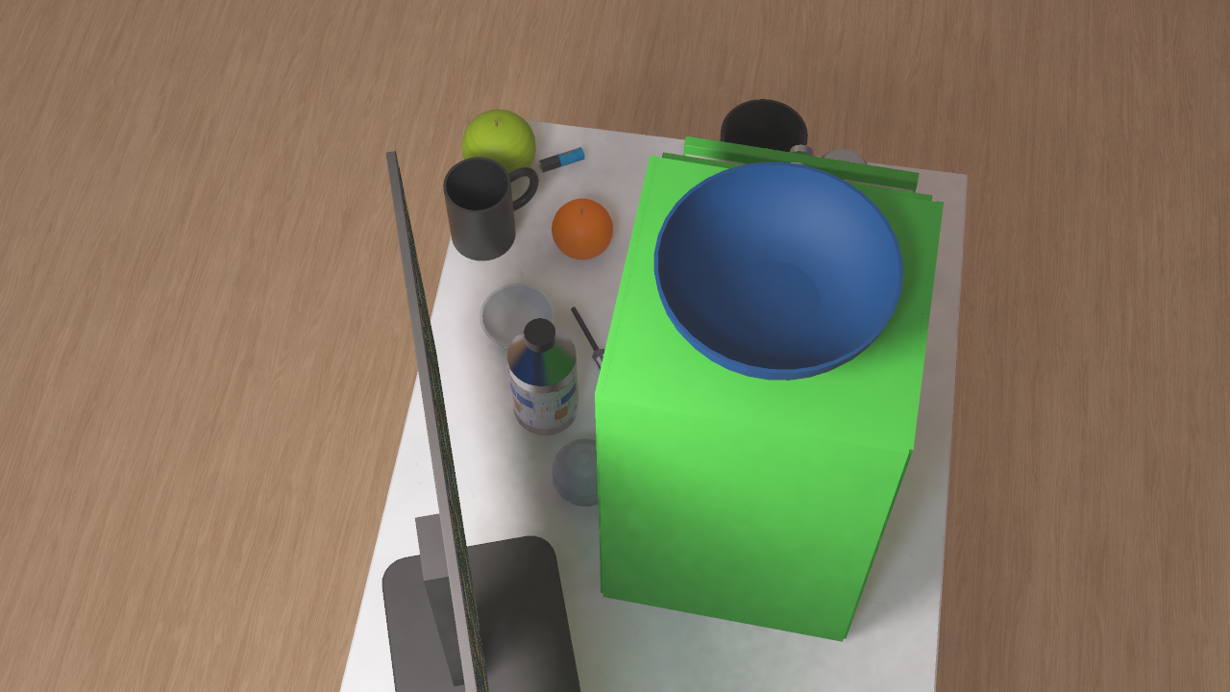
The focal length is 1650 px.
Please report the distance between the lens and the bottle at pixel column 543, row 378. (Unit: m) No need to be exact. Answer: 1.6
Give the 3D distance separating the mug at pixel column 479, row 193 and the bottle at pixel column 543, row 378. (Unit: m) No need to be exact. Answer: 0.3
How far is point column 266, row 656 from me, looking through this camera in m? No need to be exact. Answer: 2.3
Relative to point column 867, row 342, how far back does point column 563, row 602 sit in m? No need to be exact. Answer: 0.4
